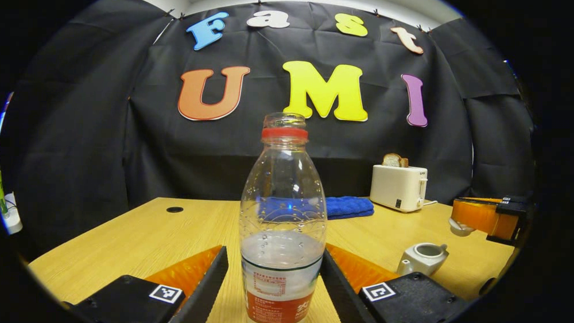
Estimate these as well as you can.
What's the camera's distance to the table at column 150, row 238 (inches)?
9.3 inches
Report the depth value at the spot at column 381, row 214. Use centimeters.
47.1 centimeters
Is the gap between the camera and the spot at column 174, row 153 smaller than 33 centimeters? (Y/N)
N
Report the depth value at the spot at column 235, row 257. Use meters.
0.236 meters
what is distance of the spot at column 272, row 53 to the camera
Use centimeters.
65.8 centimeters
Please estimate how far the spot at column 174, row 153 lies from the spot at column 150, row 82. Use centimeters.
40.3 centimeters
